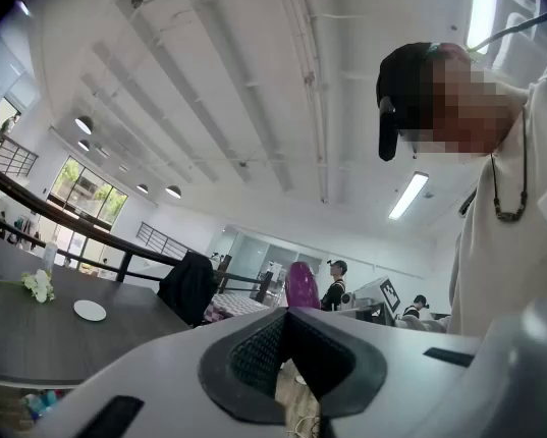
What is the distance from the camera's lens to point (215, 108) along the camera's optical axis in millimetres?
2854

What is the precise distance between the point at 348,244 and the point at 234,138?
3641 mm

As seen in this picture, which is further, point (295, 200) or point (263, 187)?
point (263, 187)

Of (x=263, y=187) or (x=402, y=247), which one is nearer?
(x=402, y=247)

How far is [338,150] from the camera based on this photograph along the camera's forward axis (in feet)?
7.625

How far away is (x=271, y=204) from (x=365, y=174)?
2651 millimetres

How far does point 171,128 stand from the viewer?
365.8 cm

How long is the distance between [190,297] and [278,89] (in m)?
2.906

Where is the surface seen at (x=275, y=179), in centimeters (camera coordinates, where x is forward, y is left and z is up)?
(417.4, -4.7, 107.4)

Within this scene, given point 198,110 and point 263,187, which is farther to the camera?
point 263,187

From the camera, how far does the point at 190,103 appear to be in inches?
106.86

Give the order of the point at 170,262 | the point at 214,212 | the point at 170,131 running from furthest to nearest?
the point at 214,212 > the point at 170,131 > the point at 170,262

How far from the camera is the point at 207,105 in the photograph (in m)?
2.839

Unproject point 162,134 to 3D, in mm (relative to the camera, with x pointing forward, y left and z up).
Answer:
(3789, 3256, 2487)

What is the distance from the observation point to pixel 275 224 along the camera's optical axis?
4.182m

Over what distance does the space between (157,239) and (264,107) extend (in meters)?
6.063

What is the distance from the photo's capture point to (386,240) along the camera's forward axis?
9.430ft

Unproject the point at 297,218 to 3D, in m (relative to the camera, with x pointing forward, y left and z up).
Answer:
(3.993, -0.637, 0.017)

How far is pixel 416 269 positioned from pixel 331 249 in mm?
1951

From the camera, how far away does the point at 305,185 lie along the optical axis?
12.747 ft

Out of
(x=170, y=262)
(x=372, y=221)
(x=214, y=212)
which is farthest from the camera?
(x=214, y=212)

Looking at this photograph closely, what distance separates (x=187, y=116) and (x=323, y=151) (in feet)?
10.678

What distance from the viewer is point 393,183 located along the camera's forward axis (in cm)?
231.6
